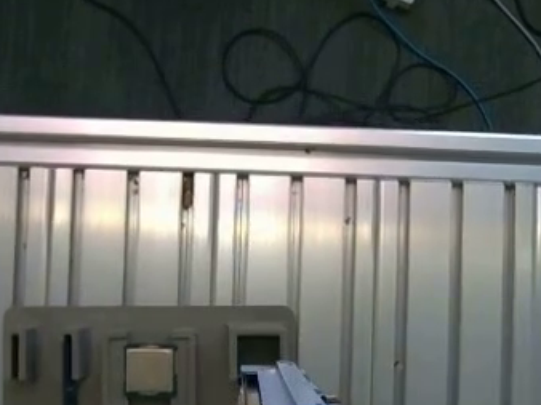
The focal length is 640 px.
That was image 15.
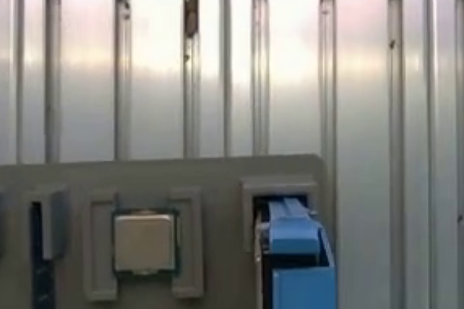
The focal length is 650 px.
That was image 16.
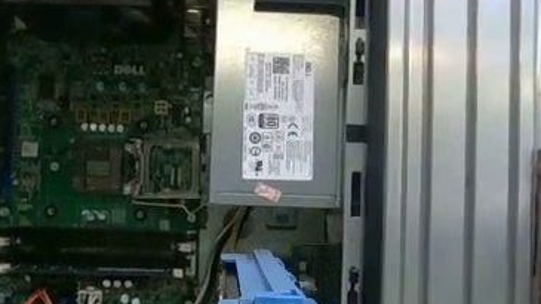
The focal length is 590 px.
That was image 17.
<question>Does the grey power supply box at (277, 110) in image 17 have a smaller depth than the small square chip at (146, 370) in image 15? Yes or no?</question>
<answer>yes</answer>
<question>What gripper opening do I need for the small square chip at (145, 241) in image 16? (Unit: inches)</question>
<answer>1.3</answer>
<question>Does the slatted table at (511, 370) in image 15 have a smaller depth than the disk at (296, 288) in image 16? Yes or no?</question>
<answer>no</answer>
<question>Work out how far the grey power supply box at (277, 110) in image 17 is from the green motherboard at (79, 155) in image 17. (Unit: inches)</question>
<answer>8.1</answer>
